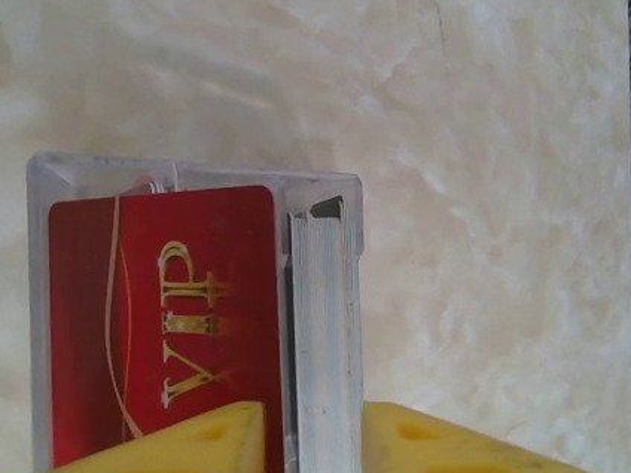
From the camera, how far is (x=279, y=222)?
9.5cm

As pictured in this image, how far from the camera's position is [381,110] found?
25.3cm

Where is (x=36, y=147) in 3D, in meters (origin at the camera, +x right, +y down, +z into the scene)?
(-0.084, -0.027, 0.173)

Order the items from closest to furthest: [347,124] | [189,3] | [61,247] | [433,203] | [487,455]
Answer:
1. [487,455]
2. [61,247]
3. [189,3]
4. [347,124]
5. [433,203]

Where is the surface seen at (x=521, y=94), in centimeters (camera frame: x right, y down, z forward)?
(11.1, -7.7, 31.2)

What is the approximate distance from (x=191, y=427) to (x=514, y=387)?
25.4cm

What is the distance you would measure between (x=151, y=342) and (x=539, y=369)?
25.7 centimetres

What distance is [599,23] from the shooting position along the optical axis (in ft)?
1.185

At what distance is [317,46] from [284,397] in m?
0.173

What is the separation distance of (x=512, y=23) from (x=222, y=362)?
0.279m

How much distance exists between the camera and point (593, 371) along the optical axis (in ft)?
1.123

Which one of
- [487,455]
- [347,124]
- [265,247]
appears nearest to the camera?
[487,455]

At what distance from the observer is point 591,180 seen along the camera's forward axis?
0.349 metres

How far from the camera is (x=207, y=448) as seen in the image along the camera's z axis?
2.96 inches

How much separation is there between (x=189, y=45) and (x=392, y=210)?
0.109 meters

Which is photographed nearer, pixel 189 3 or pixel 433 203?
pixel 189 3

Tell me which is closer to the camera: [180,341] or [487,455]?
[487,455]

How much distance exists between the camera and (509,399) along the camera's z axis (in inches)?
11.71

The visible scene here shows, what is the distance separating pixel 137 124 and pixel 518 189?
0.665ft

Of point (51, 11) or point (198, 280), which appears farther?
point (51, 11)

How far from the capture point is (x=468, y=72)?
28.7 cm

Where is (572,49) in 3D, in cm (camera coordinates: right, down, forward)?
(15.2, -11.1, 34.2)

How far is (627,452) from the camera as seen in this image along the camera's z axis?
0.362 meters
